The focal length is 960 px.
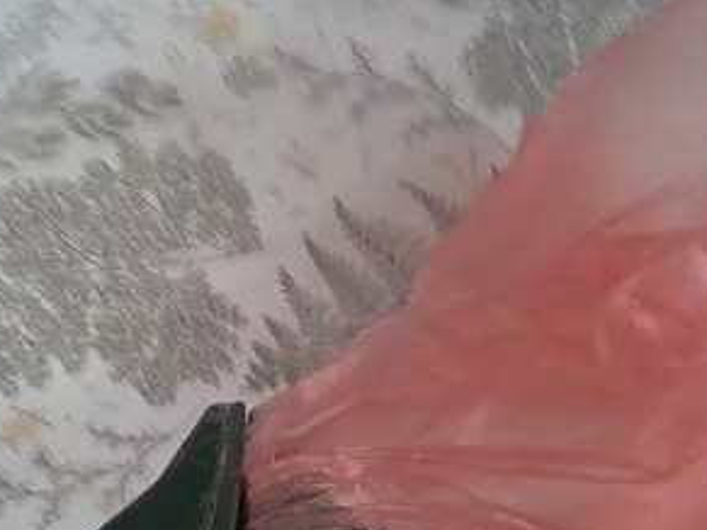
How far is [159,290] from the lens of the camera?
385 mm

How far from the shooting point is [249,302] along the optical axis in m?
0.395

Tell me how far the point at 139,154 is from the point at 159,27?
0.052 metres

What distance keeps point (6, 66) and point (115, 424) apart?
0.489 ft

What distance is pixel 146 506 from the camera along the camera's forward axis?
99 mm

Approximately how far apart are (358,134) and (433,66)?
0.045m

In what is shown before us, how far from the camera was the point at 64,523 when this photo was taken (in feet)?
1.225

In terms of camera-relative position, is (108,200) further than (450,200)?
No

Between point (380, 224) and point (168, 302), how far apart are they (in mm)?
95

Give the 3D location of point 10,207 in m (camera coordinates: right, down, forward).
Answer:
(-0.136, -0.023, 0.369)

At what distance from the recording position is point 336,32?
1.331ft

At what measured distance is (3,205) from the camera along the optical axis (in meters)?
0.368

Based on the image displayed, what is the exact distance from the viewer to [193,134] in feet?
1.276

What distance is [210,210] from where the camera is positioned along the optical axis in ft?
1.282

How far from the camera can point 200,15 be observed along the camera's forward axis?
390 millimetres

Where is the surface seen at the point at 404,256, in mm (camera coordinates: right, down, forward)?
(21, -3, 413)

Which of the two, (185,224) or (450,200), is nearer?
(185,224)

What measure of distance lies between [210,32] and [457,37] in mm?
107

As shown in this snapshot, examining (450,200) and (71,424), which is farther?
(450,200)

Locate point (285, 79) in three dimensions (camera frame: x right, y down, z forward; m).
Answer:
(-0.029, -0.077, 0.400)
